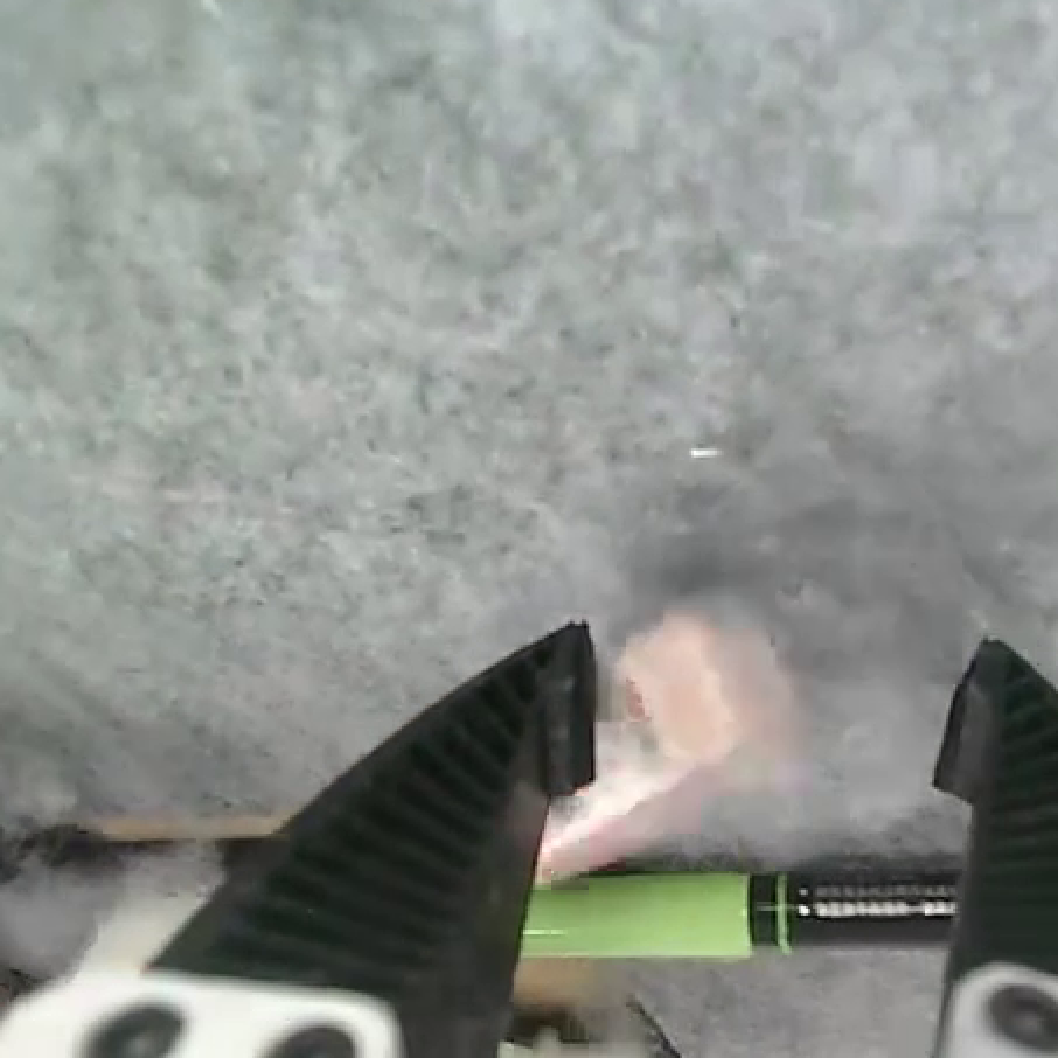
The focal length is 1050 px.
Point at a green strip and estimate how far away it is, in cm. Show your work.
Position in the image: (608, 916)
Edges: (636, 876), (636, 956)
Span in the image = 956 - 876 = 80 px
Real span ≈ 1.1 cm
Depth = focal length * real span / span in the image = 1050 * 1.1 / 80 = 14.4 cm
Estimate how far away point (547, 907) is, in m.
0.15
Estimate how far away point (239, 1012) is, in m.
0.07
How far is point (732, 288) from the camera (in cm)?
10.1
